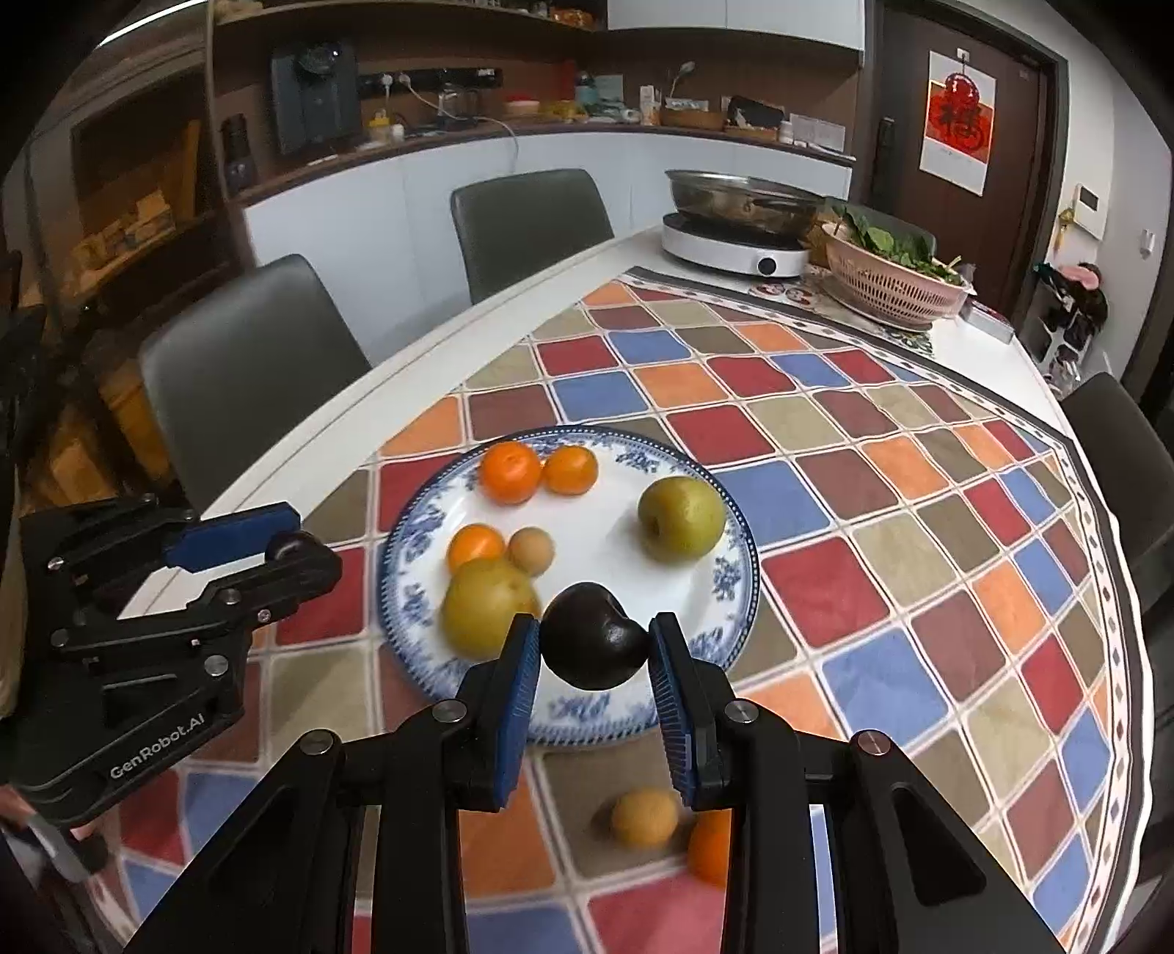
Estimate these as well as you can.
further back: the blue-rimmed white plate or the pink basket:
the pink basket
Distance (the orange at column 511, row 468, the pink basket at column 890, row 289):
544 mm
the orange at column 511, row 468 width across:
38 mm
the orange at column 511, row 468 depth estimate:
270 mm
